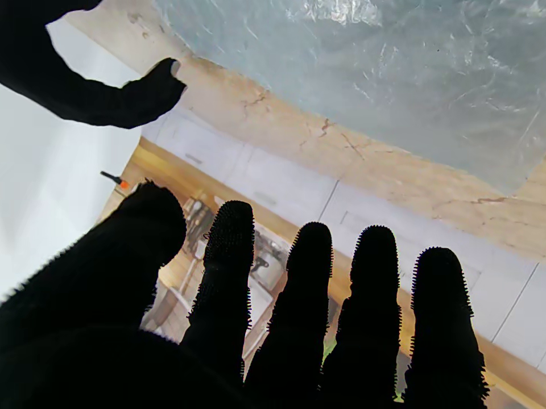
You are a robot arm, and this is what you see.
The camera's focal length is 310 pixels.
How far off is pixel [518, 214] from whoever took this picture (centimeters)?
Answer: Roughly 27.9 cm
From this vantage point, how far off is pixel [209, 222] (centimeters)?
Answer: Roughly 84.7 cm
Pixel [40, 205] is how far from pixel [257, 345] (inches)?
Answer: Roughly 52.3 in
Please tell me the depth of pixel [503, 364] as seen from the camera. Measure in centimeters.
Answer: Roughly 37.3 cm
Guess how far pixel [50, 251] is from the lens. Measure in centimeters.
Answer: Roughly 146.2 cm
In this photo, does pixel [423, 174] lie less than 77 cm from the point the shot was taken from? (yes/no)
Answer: Yes
